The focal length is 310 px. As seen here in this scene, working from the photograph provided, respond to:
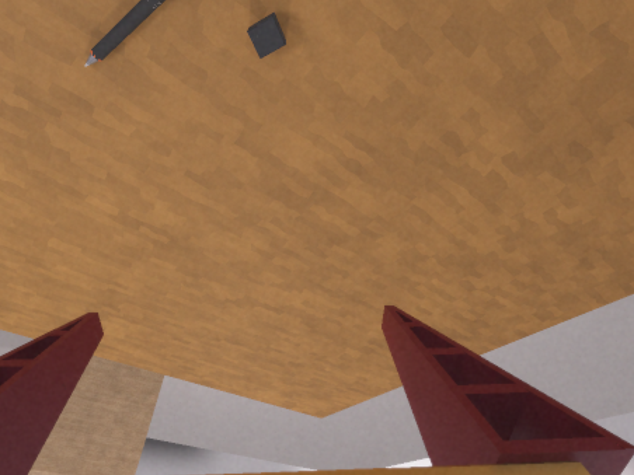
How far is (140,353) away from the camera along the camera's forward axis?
579mm

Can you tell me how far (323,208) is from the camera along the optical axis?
1.190ft

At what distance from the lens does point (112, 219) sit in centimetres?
35.1

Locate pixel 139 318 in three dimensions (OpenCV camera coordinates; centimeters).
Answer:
(-30.2, 13.8, 49.7)

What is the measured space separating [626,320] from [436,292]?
2391 mm

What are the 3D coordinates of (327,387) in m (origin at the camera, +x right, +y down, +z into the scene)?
(0.017, 0.339, 0.717)

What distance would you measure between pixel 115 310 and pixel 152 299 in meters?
0.08

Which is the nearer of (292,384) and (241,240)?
(241,240)

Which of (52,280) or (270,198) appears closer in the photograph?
(270,198)

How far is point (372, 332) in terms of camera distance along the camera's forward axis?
0.56 metres

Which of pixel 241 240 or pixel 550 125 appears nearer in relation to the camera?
pixel 550 125

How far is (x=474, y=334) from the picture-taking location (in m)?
0.58

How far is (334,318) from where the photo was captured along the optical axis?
524mm

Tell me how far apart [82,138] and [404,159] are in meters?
0.32

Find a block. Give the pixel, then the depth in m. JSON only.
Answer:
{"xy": [267, 35], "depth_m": 0.225}

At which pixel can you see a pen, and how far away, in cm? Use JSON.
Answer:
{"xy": [132, 20], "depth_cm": 21.6}

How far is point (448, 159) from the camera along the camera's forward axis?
0.33m

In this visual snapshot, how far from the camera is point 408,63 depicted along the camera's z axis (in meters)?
0.27

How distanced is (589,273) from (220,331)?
557mm
